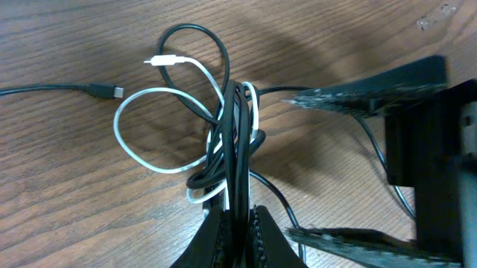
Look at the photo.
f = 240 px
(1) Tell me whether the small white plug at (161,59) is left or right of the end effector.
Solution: left
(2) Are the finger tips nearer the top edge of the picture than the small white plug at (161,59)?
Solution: no
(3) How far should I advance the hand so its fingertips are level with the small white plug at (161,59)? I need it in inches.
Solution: 6.2 in
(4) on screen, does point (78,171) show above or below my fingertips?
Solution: above
